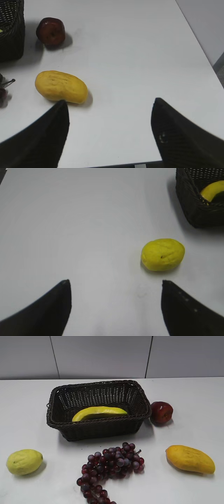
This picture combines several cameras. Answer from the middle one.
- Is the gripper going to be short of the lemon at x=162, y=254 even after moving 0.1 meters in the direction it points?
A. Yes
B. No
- A. Yes
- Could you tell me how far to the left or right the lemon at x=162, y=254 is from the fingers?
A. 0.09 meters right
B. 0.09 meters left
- A. 0.09 meters right
